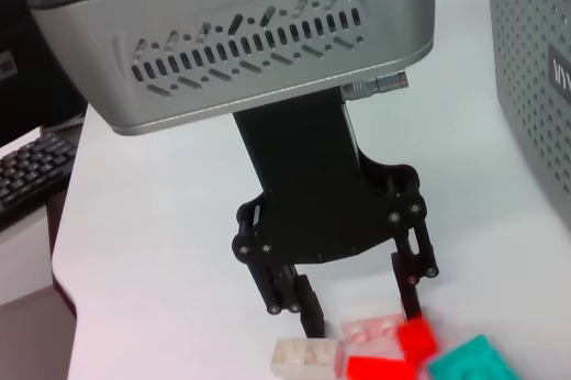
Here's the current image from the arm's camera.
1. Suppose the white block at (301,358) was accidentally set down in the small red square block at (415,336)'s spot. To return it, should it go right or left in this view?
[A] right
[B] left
B
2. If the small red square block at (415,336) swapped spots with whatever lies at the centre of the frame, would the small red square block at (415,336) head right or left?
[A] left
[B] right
A
